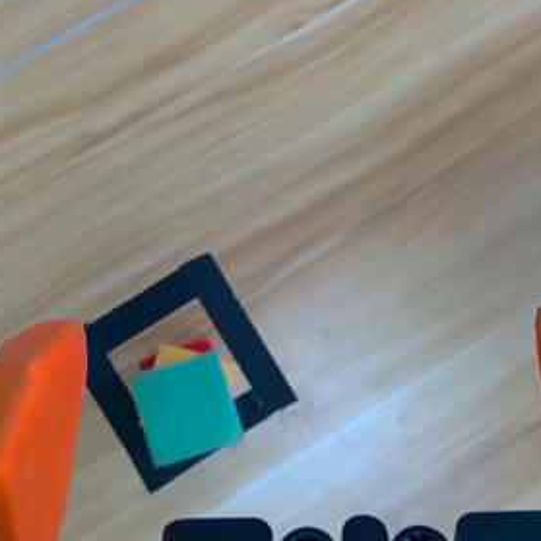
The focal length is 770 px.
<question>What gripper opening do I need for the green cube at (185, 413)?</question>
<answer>Roughly 0.040 m.</answer>
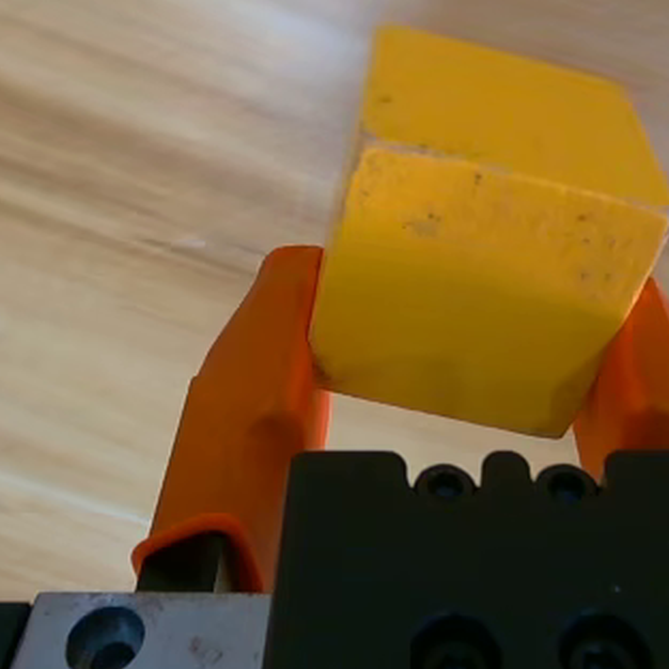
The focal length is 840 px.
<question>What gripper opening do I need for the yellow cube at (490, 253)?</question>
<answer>Roughly 0.041 m.</answer>
